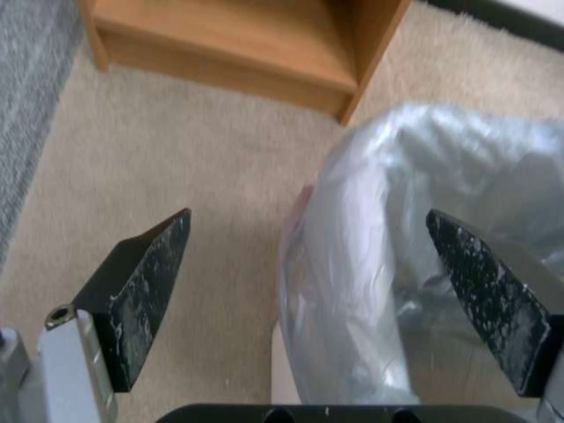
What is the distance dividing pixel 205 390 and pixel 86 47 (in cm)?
40.5

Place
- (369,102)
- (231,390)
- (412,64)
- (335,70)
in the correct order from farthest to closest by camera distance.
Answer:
(412,64) > (369,102) > (335,70) > (231,390)

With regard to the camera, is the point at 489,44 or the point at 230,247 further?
the point at 489,44

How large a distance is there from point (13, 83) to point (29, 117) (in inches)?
1.85

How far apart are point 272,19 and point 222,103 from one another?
12.5 centimetres

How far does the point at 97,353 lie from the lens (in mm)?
67

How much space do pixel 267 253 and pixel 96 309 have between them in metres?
0.324

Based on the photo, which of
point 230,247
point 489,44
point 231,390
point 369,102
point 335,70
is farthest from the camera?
point 489,44

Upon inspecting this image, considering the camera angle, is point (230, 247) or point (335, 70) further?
point (335, 70)

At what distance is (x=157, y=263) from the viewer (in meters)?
0.093

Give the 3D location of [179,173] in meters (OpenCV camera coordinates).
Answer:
(-0.142, -0.040, 0.396)

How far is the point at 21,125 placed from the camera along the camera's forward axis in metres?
0.362

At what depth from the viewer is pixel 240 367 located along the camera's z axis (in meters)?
0.333

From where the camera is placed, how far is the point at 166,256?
100 millimetres

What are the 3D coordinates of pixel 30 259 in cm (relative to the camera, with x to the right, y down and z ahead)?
(-27.9, 4.0, 31.4)

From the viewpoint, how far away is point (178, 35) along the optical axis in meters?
0.384

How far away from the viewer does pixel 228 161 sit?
0.421 metres

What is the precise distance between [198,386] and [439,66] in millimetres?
706

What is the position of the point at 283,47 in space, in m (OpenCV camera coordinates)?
(0.002, -0.185, 0.429)

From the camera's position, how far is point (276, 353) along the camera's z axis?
0.345 metres

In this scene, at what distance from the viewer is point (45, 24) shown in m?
0.418

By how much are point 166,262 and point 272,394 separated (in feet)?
0.903

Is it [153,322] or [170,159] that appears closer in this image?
[153,322]
